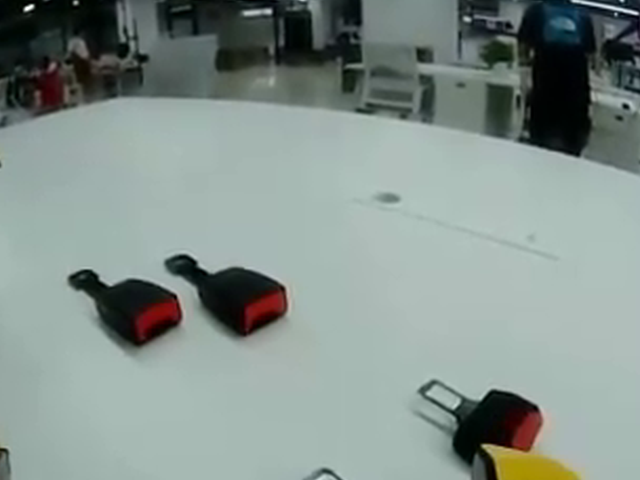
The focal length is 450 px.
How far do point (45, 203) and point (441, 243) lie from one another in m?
0.639

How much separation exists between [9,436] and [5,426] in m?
0.012

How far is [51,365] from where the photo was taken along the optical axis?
1.020 feet

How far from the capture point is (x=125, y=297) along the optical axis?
1.170 feet

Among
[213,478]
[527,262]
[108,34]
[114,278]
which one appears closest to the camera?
[213,478]

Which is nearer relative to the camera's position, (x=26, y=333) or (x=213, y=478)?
(x=213, y=478)

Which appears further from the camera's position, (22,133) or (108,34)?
(108,34)

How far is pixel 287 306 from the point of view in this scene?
1.366ft

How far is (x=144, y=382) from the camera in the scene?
30.8cm

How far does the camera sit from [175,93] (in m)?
1.768

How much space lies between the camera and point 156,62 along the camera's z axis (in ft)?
5.988

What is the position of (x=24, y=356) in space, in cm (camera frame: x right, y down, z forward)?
(-25.3, 10.2, 31.5)

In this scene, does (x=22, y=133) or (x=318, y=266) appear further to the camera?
(x=22, y=133)

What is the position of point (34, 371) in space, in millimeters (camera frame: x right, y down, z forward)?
(-230, 109, 300)

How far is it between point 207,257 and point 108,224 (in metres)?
0.194

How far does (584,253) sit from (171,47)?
1.833 meters

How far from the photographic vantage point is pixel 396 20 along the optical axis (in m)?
4.578

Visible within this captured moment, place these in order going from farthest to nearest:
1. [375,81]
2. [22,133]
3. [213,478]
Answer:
[375,81] → [22,133] → [213,478]

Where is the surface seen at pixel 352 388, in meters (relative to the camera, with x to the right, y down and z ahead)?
(0.027, 0.109, 0.320)

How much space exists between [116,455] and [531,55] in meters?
2.690

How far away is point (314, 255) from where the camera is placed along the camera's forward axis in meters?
0.515

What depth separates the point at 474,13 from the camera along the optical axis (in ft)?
15.919

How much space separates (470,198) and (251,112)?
2.913ft
